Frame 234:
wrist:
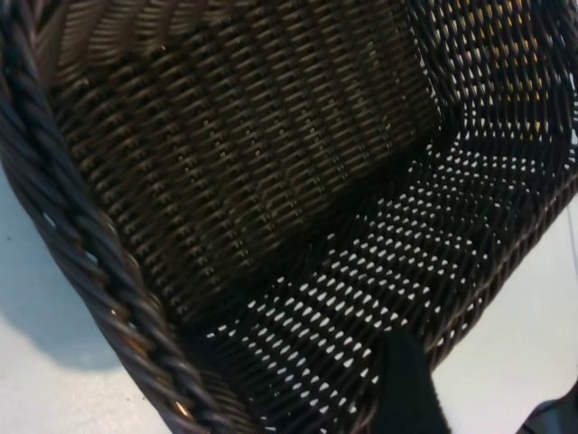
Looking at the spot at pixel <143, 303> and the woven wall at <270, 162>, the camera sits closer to the spot at pixel <143, 303>.
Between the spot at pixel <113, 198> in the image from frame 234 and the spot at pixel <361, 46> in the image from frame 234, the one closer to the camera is the spot at pixel <113, 198> in the image from frame 234.
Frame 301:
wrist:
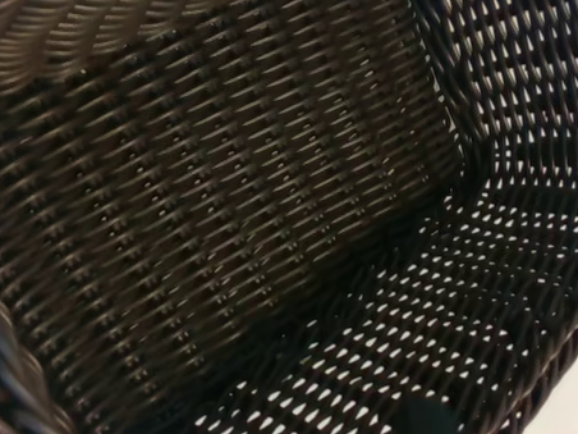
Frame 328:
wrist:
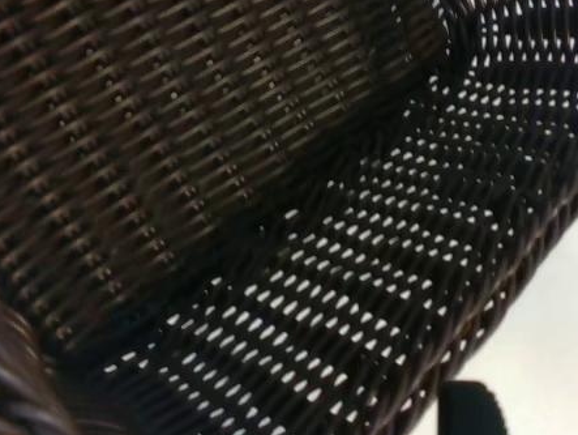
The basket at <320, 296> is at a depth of 171 millimeters.
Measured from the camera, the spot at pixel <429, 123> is 206 millimeters away.
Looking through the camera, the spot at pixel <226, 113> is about 184 millimeters away.
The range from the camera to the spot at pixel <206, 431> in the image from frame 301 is 178 millimeters.
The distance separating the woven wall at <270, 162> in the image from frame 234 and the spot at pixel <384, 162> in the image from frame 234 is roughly 57 millimeters.
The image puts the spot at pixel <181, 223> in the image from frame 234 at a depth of 166 millimeters.
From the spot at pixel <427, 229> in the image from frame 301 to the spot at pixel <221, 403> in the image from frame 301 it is 88 millimeters.
